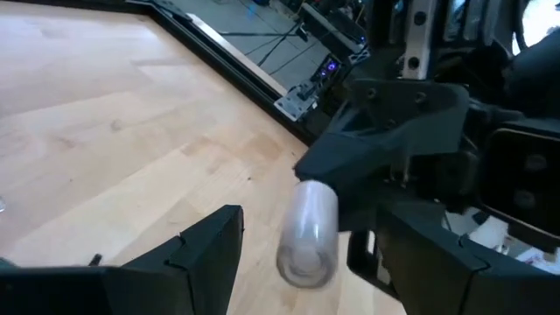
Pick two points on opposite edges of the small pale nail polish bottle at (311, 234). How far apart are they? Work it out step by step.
Actual span ≈ 1.9 cm
Edges: (281, 233), (337, 235)
Apparent span = √((337 − 281)² + (235 − 233)²) = 56 px
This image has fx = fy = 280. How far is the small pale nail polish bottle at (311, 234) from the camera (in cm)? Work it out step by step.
Distance from the camera = focal length × actual span / apparent span = 280 × 1.9 / 56 = 9.5 cm
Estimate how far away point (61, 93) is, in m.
0.267
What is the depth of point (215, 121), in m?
0.393
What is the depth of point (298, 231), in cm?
8.9
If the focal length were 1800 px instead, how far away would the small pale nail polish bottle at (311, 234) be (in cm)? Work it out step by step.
Distance from the camera = focal length × actual span / apparent span = 1800 × 1.9 / 56 = 61.1 cm
